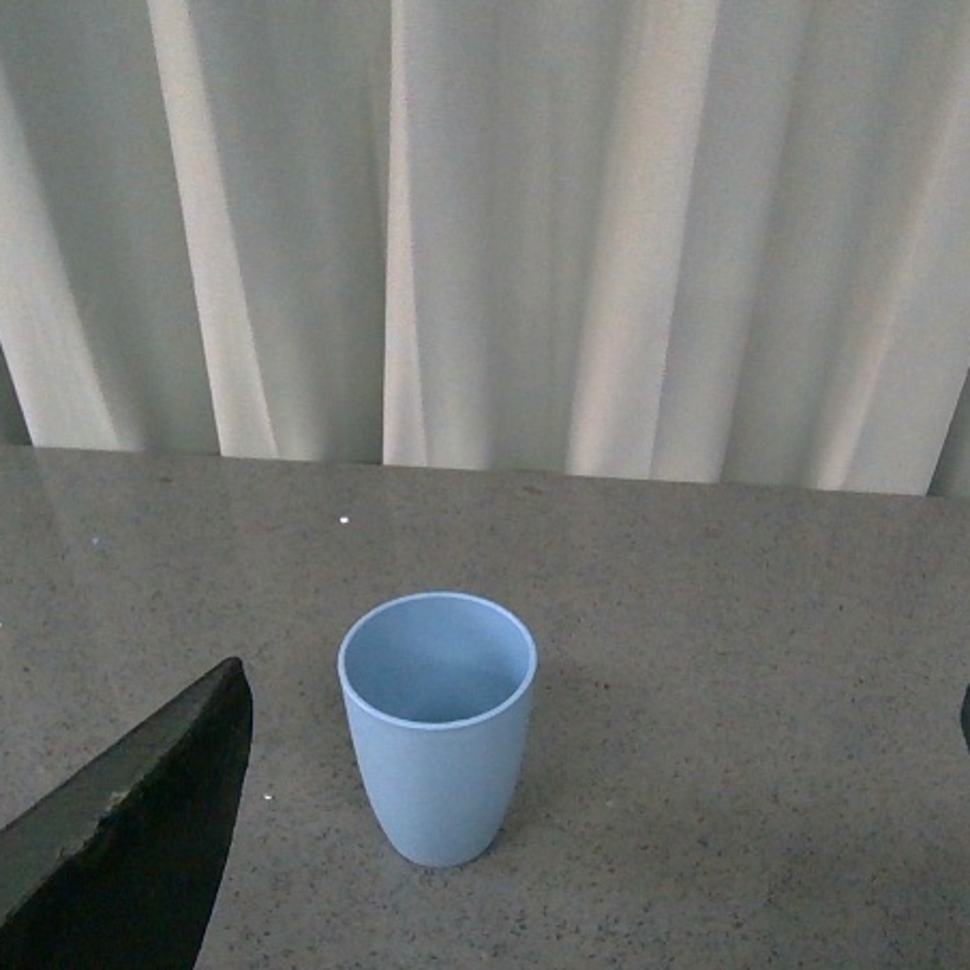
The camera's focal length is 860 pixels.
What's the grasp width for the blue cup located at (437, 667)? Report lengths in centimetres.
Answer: 6.9 cm
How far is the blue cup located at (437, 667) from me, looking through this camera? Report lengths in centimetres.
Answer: 39.5 cm
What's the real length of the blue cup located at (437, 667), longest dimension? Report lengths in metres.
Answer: 0.119 m
